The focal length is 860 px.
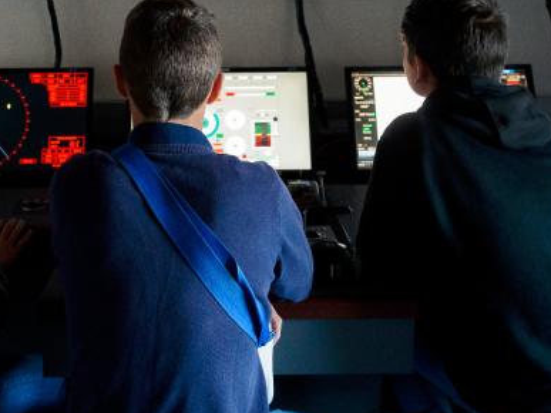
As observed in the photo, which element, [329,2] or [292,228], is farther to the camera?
[329,2]

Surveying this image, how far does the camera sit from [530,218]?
4.89ft

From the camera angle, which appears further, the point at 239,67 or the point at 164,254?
the point at 239,67

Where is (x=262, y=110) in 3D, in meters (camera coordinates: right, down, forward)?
(-0.04, -0.27, 2.38)

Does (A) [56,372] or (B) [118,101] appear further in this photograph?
(B) [118,101]

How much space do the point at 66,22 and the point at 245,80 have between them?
62 centimetres

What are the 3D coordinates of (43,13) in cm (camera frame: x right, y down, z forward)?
(-70, -58, 255)

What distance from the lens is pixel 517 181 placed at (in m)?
1.50

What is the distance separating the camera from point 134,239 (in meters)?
1.14

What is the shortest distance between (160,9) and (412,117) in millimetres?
527

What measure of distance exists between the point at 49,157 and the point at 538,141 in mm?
1335

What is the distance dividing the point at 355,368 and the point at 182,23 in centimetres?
71

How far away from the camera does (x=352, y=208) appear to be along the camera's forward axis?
2.26 m

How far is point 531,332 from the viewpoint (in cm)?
153

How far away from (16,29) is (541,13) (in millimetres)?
1605

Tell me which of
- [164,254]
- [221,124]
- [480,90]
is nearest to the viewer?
[164,254]

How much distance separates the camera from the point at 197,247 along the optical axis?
114cm

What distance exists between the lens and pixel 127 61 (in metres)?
1.27

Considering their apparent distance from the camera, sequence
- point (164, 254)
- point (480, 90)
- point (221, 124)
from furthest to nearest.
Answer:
1. point (221, 124)
2. point (480, 90)
3. point (164, 254)

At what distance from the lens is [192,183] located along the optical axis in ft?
3.88

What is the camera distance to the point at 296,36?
2630mm

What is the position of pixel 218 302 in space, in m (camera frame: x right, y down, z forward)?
(-0.08, 0.13, 1.16)

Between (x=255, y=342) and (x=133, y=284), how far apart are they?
201 mm
